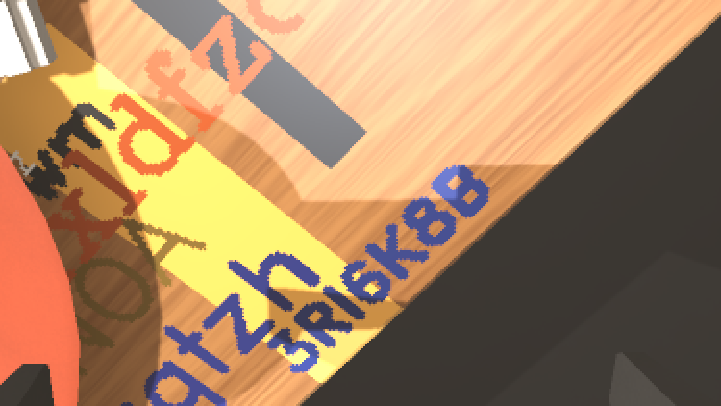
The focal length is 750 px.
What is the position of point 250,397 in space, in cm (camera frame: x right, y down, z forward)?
(-2.9, 5.1, 19.8)

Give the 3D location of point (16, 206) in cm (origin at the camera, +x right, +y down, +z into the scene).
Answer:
(-7.2, 0.1, 15.1)

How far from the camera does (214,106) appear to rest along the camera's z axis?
0.17m

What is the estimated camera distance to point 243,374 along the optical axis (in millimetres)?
195

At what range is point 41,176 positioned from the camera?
0.17 m

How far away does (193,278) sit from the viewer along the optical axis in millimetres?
182

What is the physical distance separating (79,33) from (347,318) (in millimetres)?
94

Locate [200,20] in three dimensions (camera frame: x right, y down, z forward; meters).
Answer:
(-0.035, -0.040, 0.157)

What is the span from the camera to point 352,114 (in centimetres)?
17.0

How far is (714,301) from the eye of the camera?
43.85 inches

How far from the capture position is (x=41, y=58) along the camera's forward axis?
0.15 metres

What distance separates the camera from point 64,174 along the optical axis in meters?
0.17

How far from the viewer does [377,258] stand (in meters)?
0.19
